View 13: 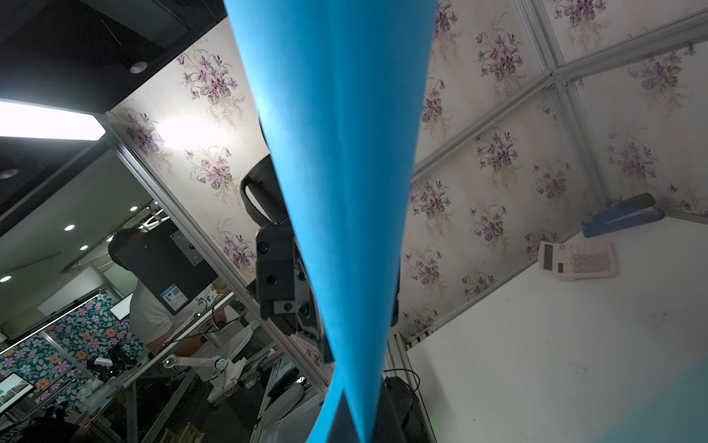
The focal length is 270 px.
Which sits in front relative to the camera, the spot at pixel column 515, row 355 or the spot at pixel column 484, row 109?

the spot at pixel column 515, row 355

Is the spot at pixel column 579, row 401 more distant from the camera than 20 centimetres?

yes

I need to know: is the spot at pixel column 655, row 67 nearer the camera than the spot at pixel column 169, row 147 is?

yes

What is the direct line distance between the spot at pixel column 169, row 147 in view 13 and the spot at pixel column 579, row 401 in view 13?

100.8 centimetres

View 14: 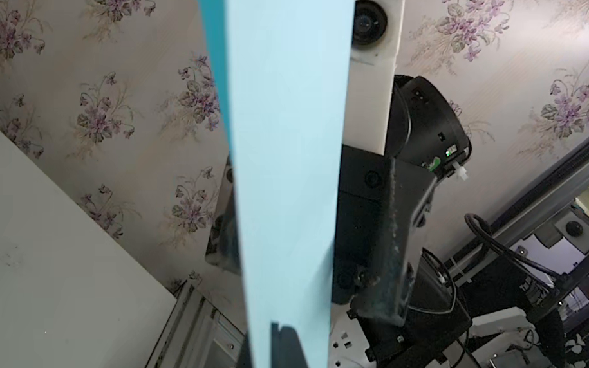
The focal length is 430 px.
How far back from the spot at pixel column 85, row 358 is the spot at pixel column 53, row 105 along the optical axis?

14.0 centimetres

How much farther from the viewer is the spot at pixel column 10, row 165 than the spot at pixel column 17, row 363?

14.6 centimetres

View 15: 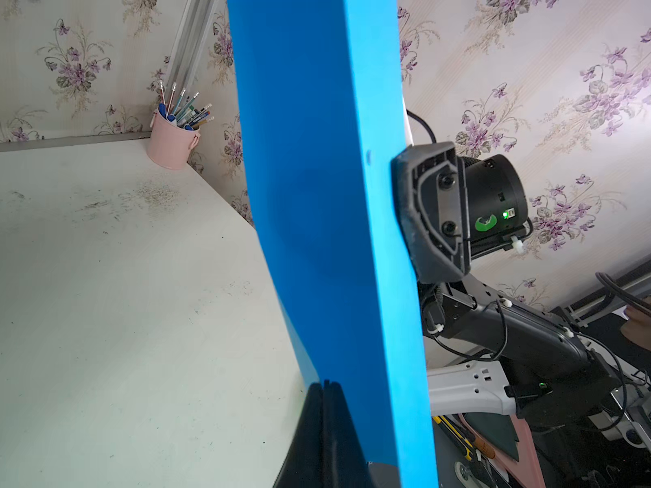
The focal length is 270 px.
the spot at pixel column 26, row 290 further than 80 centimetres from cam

no

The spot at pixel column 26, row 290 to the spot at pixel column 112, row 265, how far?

10.7 centimetres

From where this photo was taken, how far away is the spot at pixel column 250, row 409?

47.0 centimetres

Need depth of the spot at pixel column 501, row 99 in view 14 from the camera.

70.4 centimetres

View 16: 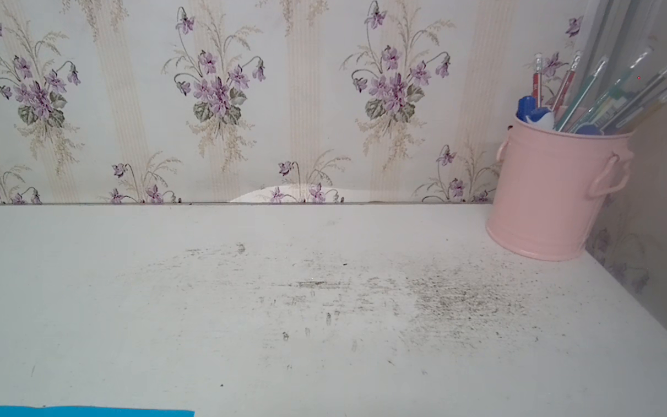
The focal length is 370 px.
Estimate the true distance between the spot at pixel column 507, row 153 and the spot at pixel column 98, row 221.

47.3 centimetres

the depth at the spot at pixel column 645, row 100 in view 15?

44.1 centimetres

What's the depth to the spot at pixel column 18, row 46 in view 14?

72.3 centimetres

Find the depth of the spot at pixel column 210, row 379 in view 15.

46.1 centimetres

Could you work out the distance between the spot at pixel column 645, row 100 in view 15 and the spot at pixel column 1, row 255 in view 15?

101.8 centimetres

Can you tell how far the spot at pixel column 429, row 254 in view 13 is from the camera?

83.8 centimetres

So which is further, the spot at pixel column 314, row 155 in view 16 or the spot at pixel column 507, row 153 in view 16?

the spot at pixel column 314, row 155 in view 16

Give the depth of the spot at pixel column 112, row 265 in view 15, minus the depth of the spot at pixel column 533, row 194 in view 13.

-33.8 centimetres

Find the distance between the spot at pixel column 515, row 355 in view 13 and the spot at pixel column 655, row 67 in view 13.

62.2 centimetres

